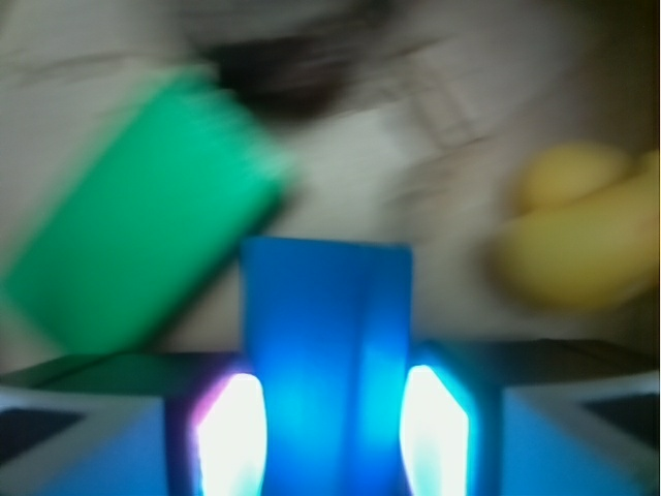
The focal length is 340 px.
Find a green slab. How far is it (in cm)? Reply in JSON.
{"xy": [189, 176], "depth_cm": 6.7}
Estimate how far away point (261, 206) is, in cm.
6.7
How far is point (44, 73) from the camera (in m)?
0.08
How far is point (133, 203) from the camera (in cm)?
6.7
